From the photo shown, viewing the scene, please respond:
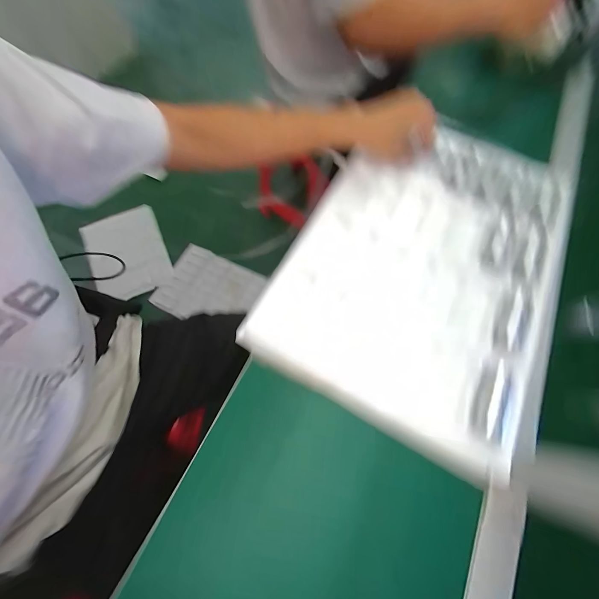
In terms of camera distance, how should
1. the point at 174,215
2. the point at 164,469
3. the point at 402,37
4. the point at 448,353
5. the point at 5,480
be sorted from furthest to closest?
the point at 174,215
the point at 402,37
the point at 164,469
the point at 448,353
the point at 5,480

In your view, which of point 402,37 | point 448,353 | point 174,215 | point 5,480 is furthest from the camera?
point 174,215

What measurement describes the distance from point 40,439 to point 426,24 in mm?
826

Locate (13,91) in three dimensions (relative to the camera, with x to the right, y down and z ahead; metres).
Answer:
(-0.198, -0.144, 0.186)

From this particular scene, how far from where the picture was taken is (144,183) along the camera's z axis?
125.8 centimetres

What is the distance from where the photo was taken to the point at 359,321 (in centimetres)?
36.5

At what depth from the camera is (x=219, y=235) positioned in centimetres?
135.0

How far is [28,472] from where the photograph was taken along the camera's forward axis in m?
0.253

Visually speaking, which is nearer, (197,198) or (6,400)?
(6,400)

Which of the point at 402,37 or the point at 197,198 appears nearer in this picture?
the point at 402,37

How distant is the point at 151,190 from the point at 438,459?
4.833 ft

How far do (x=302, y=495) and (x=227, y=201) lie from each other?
1.230 meters

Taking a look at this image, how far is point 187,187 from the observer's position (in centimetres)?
128.2

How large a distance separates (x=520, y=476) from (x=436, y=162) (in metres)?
0.431

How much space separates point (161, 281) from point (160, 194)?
0.471m

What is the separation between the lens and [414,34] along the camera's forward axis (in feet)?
1.662

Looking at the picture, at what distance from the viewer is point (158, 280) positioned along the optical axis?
1.110m

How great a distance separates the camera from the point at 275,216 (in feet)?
4.289

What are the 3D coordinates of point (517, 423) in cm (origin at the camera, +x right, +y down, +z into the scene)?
(24.5, 13.9, 30.1)

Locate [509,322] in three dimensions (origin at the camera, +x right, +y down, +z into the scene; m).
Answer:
(0.262, 0.029, 0.334)

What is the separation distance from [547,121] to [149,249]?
1.322 meters

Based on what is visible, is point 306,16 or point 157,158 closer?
point 157,158

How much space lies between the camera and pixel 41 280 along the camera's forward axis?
0.230 meters
